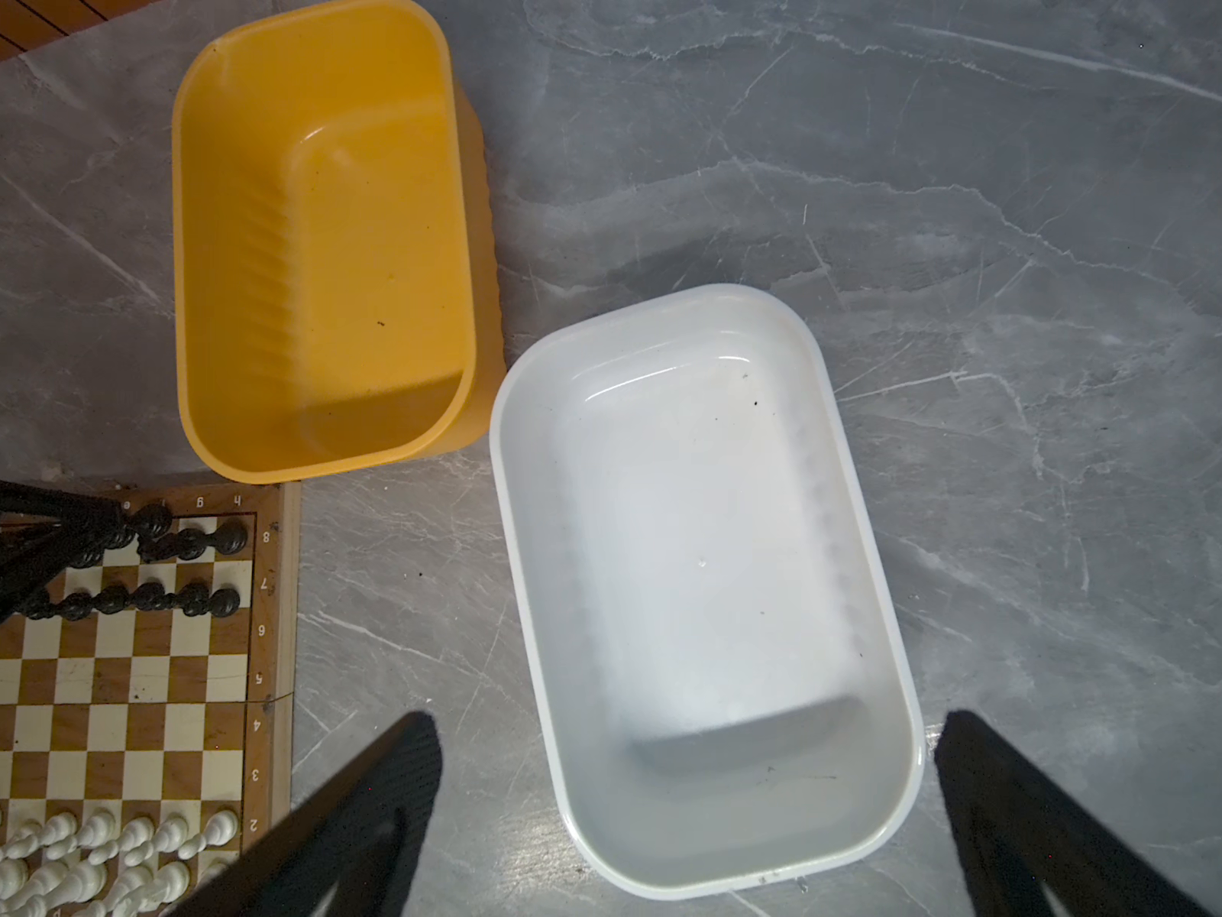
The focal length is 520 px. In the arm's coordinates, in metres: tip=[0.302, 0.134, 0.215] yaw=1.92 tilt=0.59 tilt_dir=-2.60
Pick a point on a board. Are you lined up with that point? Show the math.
Board: pixel (130, 711)
Where the gripper would land: (726, 580)
Offset right in the picture ≈ -0.354 m
Offset up in the picture ≈ -0.074 m
Picture right, in the arm's axes = (cos(yaw), sin(yaw)) = (cos(1.92), sin(1.92)) = (-0.342, 0.940)
Picture up, in the arm's axes = (-sin(yaw), cos(yaw)) = (-0.940, -0.342)
Move = offset right × picture right + offset up × picture up = -0.354 × (-0.342, 0.940) + (-0.074) × (-0.940, -0.342) = (0.191, -0.307) m
Goal = tip + move = (0.302, 0.134) + (0.191, -0.307) = (0.493, -0.173) m
Length of the move = √(0.191² + (-0.307)²) = 0.362 m
Lined up (within 0.02 m)? 0.362 ≥ 0.02, so no
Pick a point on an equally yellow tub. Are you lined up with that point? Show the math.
Equally yellow tub: pixel (334, 240)
Where the gripper would land: (726, 580)
Offset right in the picture ≈ -0.258 m
Offset up in the picture ≈ 0.204 m
Picture right, in the arm's axes = (cos(yaw), sin(yaw)) = (cos(1.92), sin(1.92)) = (-0.342, 0.940)
Picture up, in the arm's axes = (-sin(yaw), cos(yaw)) = (-0.940, -0.342)
Move = offset right × picture right + offset up × picture up = -0.258 × (-0.342, 0.940) + 0.204 × (-0.940, -0.342) = (-0.104, -0.312) m
Goal = tip + move = (0.302, 0.134) + (-0.104, -0.312) = (0.198, -0.178) m
Length of the move = √((-0.104)² + (-0.312)²) = 0.329 m
Lined up (within 0.02 m)? 0.329 ≥ 0.02, so no
